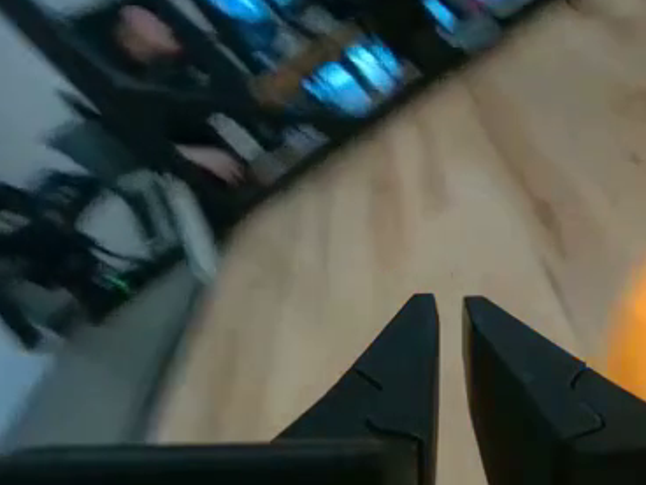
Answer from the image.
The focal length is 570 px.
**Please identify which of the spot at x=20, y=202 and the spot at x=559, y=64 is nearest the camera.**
spot at x=559, y=64

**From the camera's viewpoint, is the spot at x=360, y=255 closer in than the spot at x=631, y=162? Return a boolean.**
False

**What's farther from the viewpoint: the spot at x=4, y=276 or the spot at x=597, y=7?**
spot at x=4, y=276

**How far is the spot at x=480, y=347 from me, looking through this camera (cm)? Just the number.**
9.0

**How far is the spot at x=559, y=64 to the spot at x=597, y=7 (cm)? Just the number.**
10.2

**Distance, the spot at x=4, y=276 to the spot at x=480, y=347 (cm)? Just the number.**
83.3

